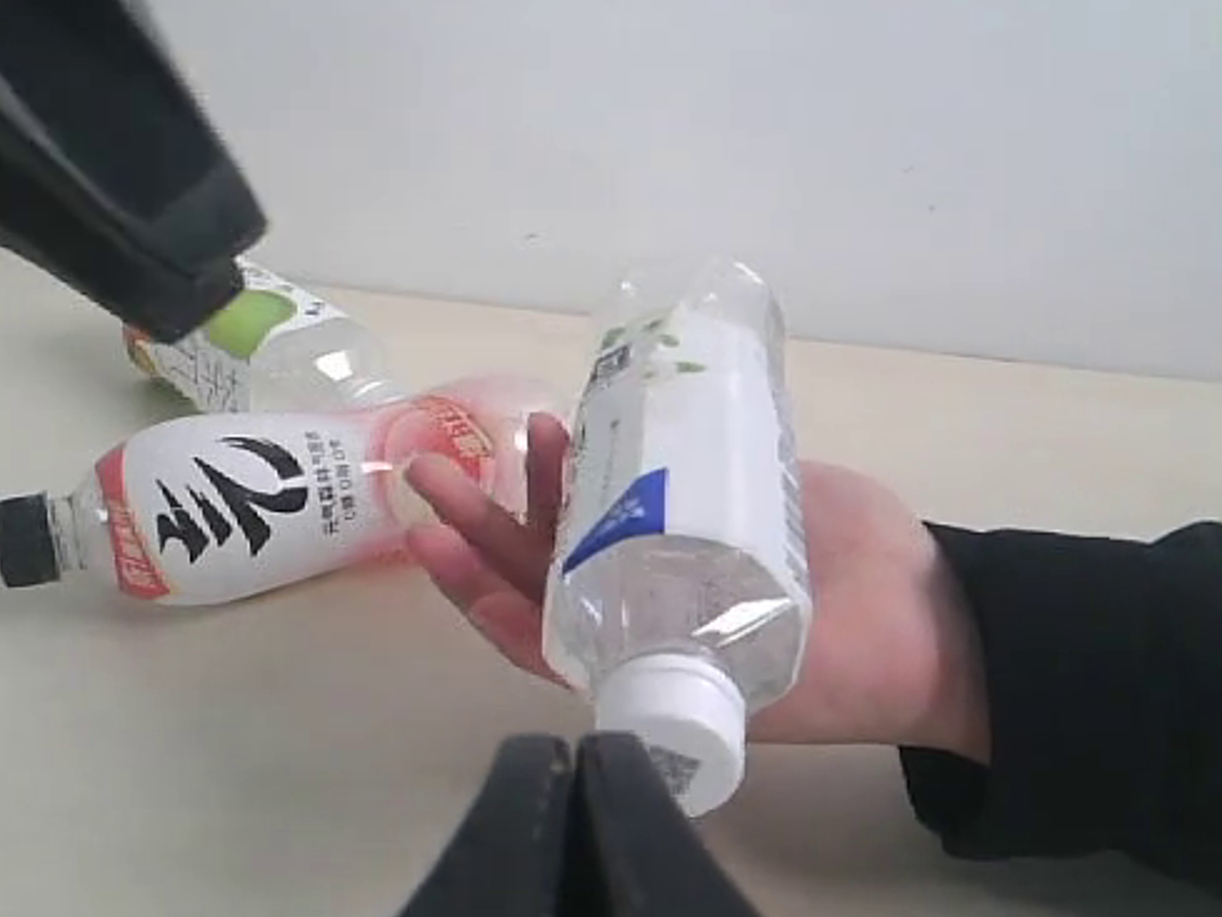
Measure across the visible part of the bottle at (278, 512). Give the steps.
Real size ≈ 6.0 cm
Endpoints: (265, 414), (288, 583)
Size in pixels = sqrt((288 - 265)^2 + (583 - 414)^2) = 171 px
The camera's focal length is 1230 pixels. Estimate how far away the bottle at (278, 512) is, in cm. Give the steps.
Distance = focal length * real size / size in pixels = 1230 * 6.0 / 171 = 43.2 cm
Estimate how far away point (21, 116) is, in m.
0.214
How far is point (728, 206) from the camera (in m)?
0.659
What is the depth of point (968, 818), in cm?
31.3
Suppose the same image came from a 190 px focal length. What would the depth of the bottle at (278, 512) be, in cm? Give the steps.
Distance = focal length * real size / size in pixels = 190 * 6.0 / 171 = 6.7 cm
